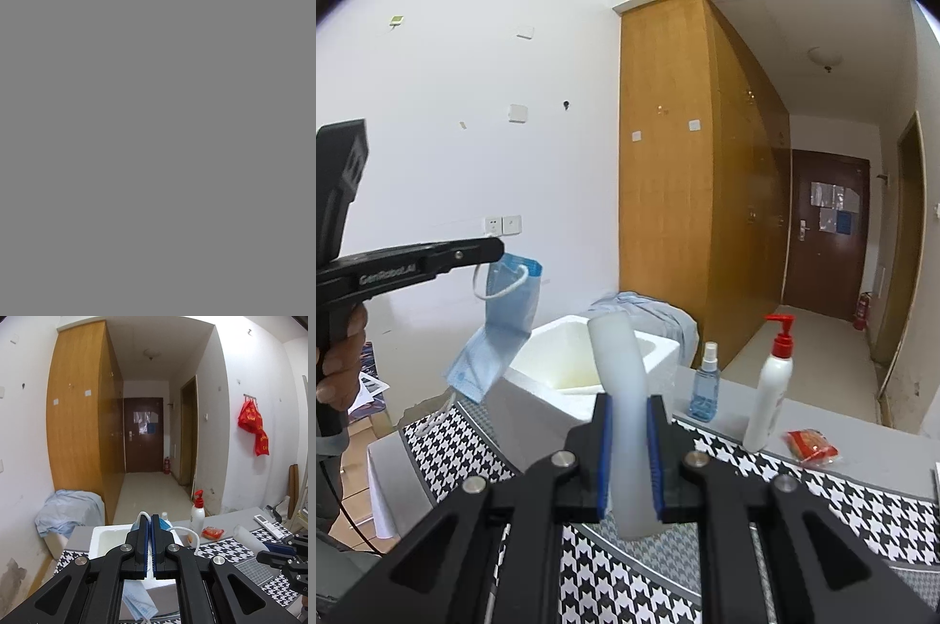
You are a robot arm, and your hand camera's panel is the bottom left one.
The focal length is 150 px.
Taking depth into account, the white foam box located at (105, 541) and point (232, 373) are 173.3 cm apart.
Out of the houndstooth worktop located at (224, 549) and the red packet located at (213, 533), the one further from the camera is the red packet.
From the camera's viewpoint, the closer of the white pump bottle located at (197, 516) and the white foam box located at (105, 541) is the white foam box.
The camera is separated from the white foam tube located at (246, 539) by 13.4 cm.
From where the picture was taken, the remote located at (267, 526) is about 45.6 cm away.
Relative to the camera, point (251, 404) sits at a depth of 116.9 cm.
